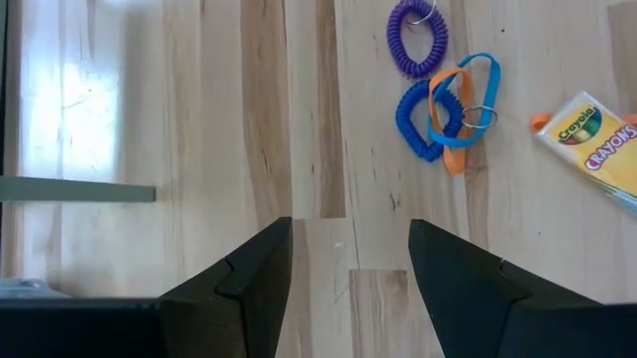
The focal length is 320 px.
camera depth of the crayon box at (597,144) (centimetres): 19.3
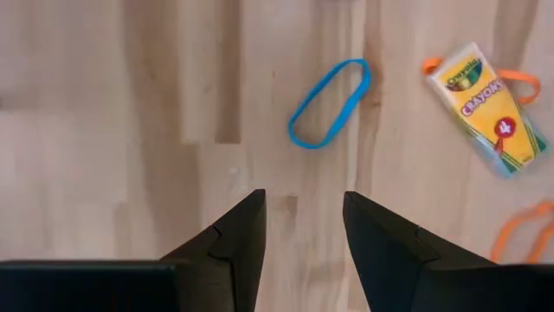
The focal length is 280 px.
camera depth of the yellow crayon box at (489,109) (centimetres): 19.3
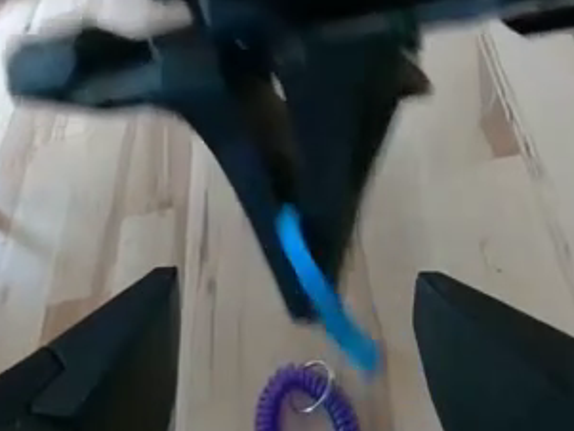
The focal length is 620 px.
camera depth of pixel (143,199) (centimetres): 37.0
